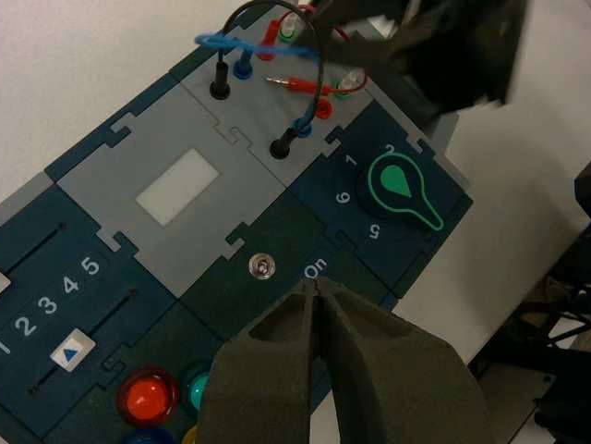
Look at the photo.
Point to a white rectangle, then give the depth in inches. <177, 188>, 9.9 in
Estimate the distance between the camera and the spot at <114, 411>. 8.6 in
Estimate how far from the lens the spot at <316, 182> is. 10.9 in
